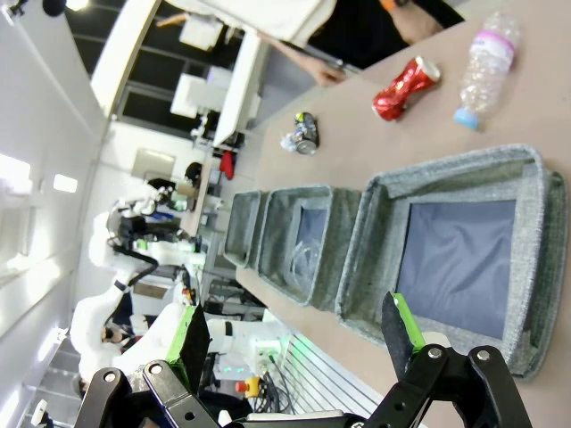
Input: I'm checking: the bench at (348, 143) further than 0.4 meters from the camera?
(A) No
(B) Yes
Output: (B)
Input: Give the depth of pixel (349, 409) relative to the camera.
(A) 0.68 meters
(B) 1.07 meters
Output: (A)
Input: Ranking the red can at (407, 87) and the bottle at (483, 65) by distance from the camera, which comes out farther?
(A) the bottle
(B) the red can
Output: (B)
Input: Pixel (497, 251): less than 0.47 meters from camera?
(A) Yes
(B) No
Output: (A)
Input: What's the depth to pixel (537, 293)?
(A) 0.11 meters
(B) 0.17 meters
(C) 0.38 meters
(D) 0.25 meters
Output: (D)
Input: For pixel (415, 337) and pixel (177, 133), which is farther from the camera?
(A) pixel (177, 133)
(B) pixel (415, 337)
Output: (A)
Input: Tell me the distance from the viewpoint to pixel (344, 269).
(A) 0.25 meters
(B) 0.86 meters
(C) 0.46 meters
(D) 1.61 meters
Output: (C)
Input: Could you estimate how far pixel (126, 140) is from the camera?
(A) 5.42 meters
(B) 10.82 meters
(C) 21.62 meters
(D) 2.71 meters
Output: (A)
